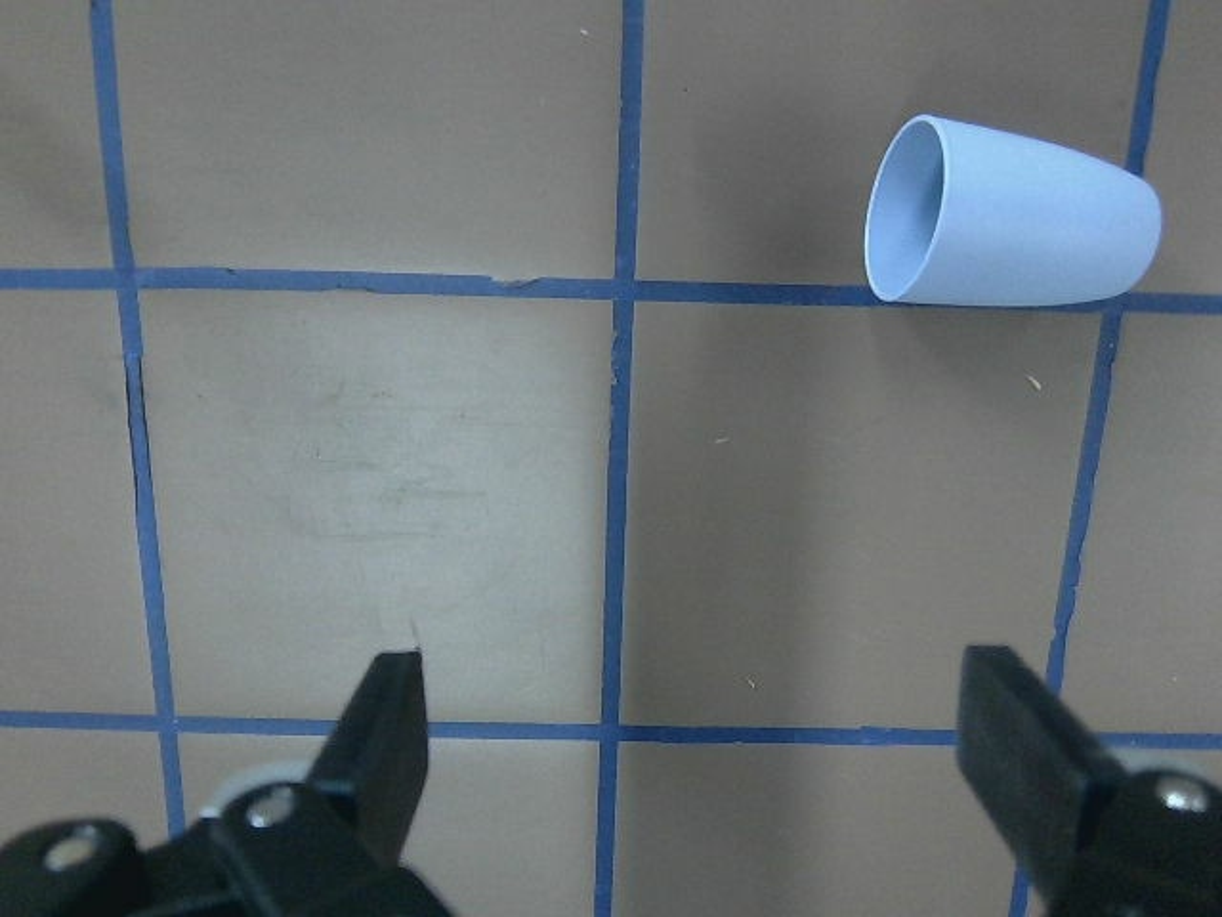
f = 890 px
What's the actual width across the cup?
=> I'd put it at 67 mm.
